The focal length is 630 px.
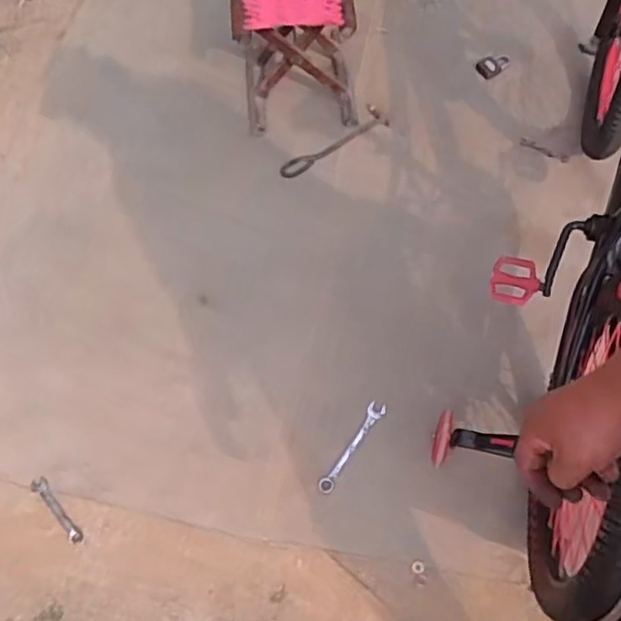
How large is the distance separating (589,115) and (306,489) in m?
1.020

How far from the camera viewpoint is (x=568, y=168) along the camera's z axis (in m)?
1.405

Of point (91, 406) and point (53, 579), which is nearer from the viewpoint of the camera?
point (53, 579)

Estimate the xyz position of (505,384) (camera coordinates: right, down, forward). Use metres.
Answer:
(0.379, 0.145, 1.224)

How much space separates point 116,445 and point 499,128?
3.762ft

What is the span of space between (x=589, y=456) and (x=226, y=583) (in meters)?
0.813

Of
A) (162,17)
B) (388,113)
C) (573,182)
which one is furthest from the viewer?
(162,17)

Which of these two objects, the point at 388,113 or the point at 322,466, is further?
the point at 388,113

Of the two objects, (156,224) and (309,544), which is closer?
(309,544)

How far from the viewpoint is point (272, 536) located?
114.4 centimetres

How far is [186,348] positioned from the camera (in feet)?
4.341

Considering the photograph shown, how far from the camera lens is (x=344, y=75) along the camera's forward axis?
1609 millimetres

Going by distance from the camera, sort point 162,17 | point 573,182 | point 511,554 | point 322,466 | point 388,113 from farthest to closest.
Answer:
point 162,17
point 388,113
point 573,182
point 322,466
point 511,554

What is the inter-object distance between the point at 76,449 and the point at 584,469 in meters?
1.009

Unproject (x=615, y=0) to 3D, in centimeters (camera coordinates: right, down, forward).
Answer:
(57.3, -58.3, 118.4)

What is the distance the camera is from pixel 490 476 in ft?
3.759

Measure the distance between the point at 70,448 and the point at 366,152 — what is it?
95.1 centimetres

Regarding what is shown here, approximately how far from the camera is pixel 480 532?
43.76 inches

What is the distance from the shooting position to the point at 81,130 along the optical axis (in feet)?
4.932

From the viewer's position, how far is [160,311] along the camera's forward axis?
1359 mm

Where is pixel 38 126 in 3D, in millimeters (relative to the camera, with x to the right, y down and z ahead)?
(-662, -447, 1563)

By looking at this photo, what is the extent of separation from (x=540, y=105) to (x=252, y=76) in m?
0.744

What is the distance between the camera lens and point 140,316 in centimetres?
136.0
